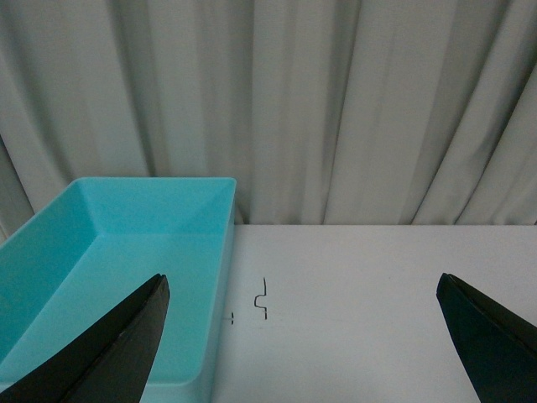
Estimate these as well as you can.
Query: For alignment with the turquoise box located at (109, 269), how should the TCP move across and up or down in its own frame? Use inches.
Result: left by 9.2in and down by 9.6in
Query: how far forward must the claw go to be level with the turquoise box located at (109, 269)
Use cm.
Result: 28.8cm
